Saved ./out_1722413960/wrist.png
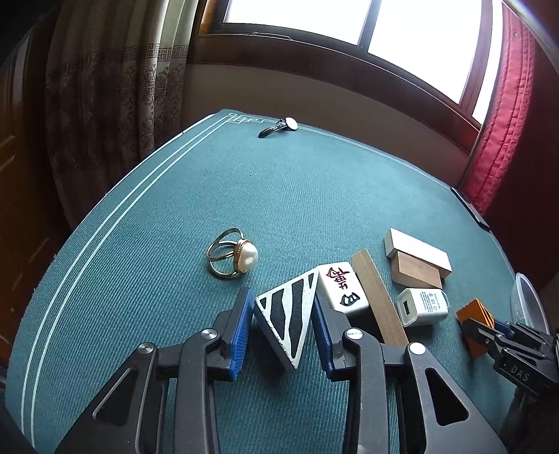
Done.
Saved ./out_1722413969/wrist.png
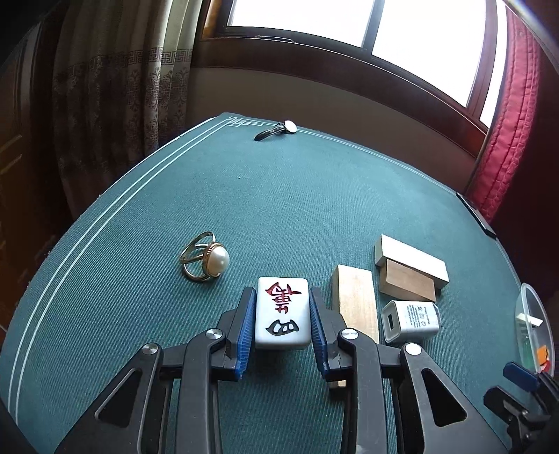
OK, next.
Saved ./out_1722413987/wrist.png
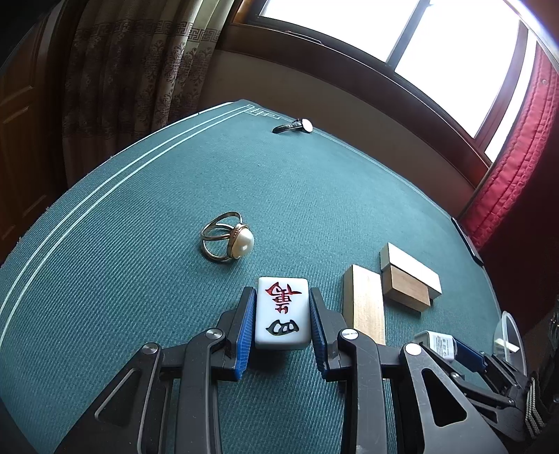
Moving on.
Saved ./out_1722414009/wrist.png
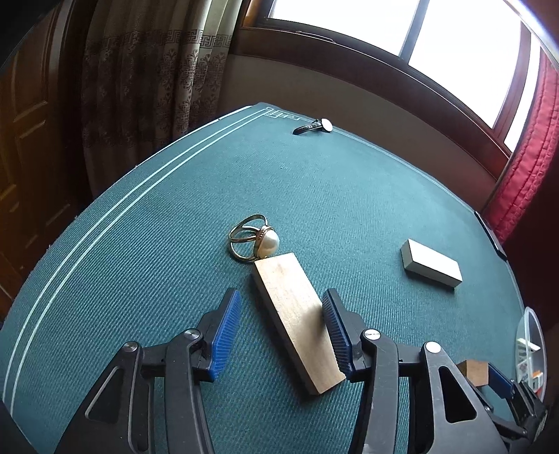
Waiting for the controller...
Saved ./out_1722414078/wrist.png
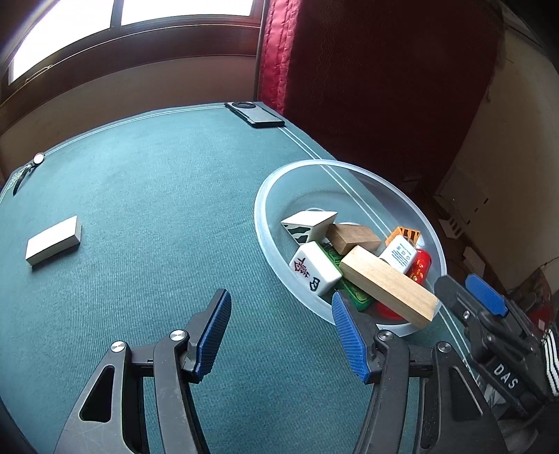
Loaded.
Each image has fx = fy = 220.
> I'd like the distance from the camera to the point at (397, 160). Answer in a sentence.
It's roughly 83.8 cm from the lens.
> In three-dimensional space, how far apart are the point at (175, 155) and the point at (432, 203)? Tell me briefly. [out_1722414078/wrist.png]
~209.2 cm
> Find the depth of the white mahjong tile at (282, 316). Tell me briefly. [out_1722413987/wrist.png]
Around 10.5 cm.
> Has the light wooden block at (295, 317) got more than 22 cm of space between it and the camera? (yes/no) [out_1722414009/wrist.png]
no
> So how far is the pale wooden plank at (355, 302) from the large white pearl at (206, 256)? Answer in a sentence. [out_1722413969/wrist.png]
It's about 10.3 cm.
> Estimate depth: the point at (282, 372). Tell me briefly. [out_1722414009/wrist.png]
10.6 cm from the camera.
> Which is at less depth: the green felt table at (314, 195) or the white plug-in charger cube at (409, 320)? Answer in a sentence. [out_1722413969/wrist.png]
The white plug-in charger cube is the nearer one.
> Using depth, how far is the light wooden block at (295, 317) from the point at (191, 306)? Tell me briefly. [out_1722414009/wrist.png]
Best guess: 6.4 cm.
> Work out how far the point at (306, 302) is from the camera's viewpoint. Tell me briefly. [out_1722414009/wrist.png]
Estimated at 12.4 cm.
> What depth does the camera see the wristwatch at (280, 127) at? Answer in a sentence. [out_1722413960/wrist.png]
I'd say 36.8 cm.
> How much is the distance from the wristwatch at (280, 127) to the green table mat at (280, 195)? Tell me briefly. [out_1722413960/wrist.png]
Straight line: 21.2 cm.
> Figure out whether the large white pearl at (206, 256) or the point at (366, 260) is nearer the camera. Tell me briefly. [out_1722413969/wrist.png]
Going with the large white pearl at (206, 256).
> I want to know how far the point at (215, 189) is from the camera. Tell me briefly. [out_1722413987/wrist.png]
Depth: 18.9 cm.
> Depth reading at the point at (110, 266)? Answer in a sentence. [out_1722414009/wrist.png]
Its depth is about 11.7 cm.
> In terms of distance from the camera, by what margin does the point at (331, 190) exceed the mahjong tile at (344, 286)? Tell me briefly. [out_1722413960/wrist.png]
12.3 cm.
